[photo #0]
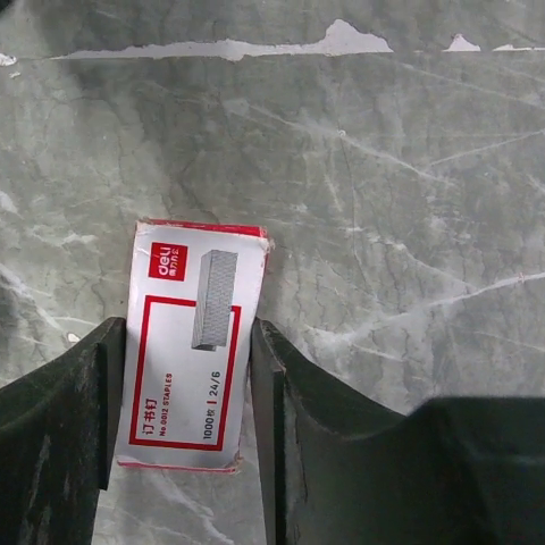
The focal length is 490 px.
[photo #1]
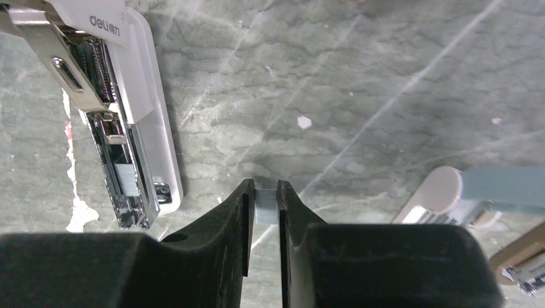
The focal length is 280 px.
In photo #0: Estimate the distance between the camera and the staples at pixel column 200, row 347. ~13.9 centimetres
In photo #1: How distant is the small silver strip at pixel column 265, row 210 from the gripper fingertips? ~2.2 centimetres
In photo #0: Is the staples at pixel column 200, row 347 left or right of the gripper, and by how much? 0.4 centimetres to the right
